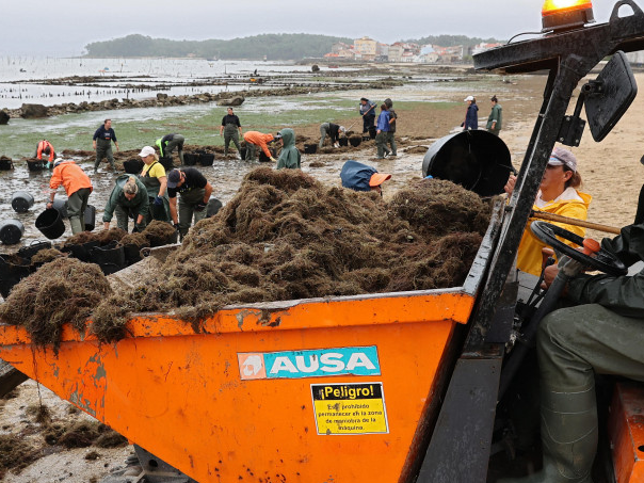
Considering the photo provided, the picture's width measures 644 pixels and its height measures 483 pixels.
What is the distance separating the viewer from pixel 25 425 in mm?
5498

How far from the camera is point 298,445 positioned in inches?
95.6

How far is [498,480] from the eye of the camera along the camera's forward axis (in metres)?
2.48

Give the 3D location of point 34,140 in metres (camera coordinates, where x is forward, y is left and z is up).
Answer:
(24.51, 10.91, 3.84)

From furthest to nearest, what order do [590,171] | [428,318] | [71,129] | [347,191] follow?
[71,129] → [590,171] → [347,191] → [428,318]

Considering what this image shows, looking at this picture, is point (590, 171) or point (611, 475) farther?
point (590, 171)

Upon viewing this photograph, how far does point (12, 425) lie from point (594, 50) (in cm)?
538

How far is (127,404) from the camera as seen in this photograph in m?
2.69

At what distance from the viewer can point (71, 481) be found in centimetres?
468

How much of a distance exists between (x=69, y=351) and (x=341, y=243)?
1.29m

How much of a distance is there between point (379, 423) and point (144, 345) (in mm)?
986

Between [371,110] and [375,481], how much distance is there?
831 inches

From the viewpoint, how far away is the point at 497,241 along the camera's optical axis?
2610 millimetres

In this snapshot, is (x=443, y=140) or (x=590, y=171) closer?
(x=443, y=140)

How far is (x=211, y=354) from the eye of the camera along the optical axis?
2.46 m

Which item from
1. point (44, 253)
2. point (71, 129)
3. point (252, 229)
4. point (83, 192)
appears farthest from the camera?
point (71, 129)

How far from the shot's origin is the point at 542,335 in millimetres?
2361

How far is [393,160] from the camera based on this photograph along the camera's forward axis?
18.9 m

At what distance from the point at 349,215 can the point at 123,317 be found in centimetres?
140

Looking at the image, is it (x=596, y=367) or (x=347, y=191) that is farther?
(x=347, y=191)

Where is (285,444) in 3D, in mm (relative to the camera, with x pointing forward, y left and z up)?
(2447, 140, -772)

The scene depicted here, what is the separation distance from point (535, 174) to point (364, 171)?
164 inches

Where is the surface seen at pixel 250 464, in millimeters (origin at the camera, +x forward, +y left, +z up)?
(2528, 284, -879)
